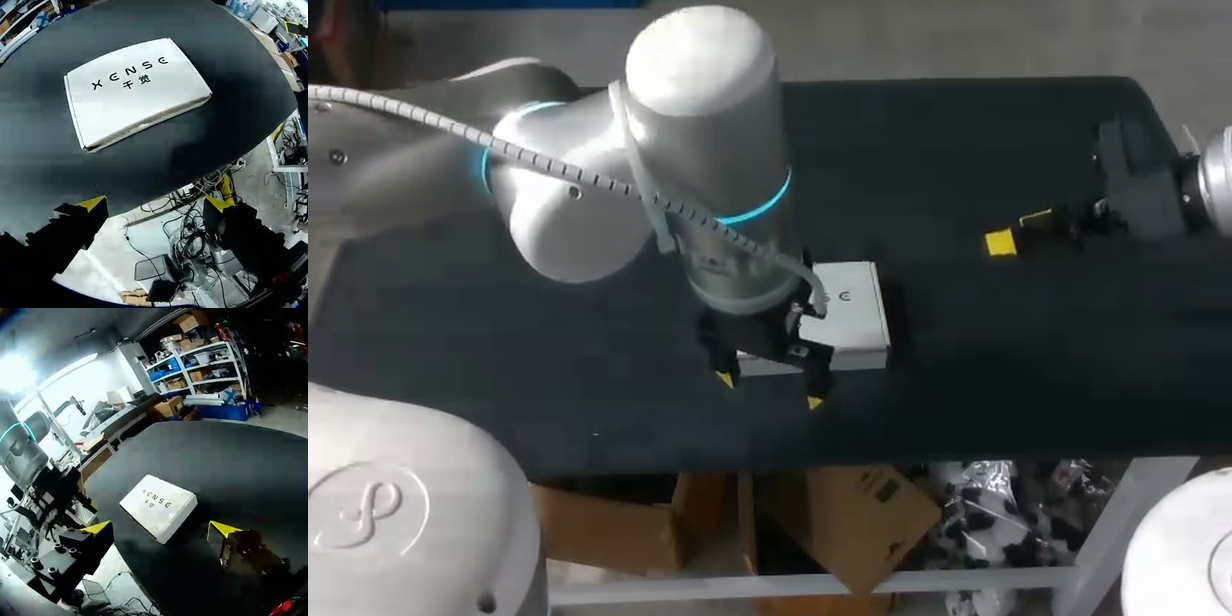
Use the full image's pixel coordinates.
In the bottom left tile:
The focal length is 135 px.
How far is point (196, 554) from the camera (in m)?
0.253
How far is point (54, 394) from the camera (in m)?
2.051
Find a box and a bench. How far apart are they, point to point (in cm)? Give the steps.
Box: at (158, 506), depth ≈ 35.4 cm
Bench: at (251, 463), depth ≈ 35.9 cm
Offset in the image plane ≈ 32.3 cm
Depth offset = 35.9 − 35.4 = 0.5 cm
Total distance = √(offset in the image plane² + depth offset²) = √(32.3² + 0.5²) = 32.3 cm
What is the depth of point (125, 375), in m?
2.963
